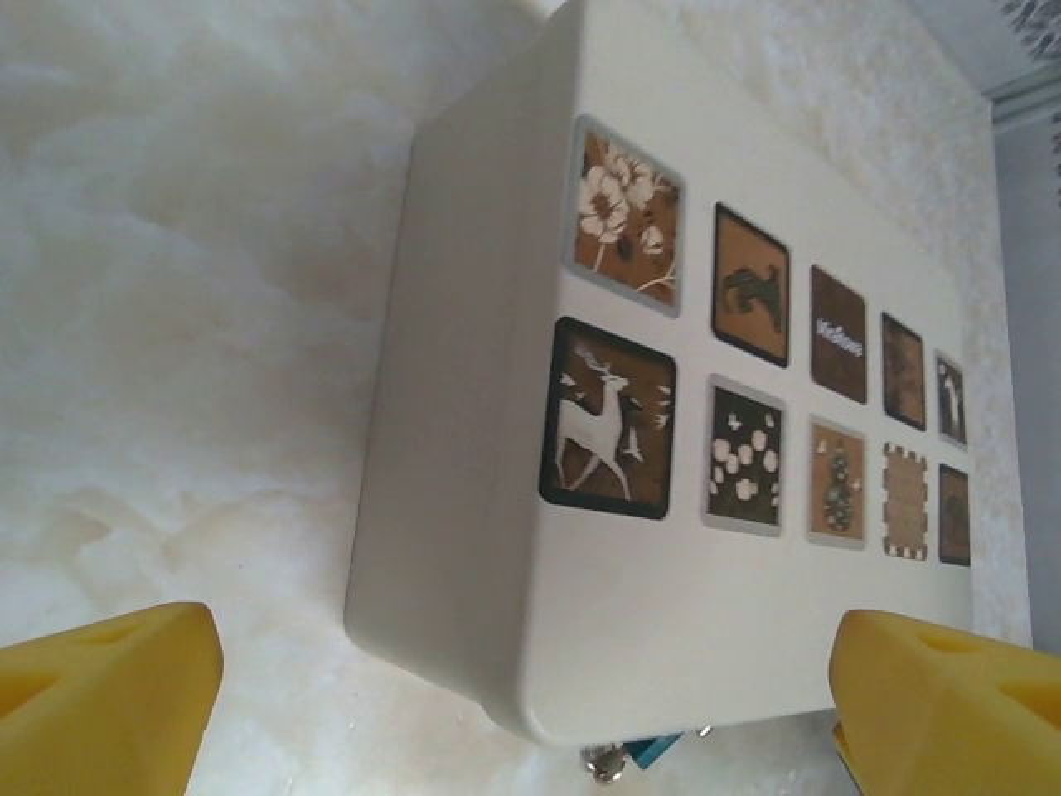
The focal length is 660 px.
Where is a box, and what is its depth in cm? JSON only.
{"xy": [498, 415], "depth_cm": 14.4}
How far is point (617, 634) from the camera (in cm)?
13.8
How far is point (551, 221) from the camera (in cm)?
14.2
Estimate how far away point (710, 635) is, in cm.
15.8
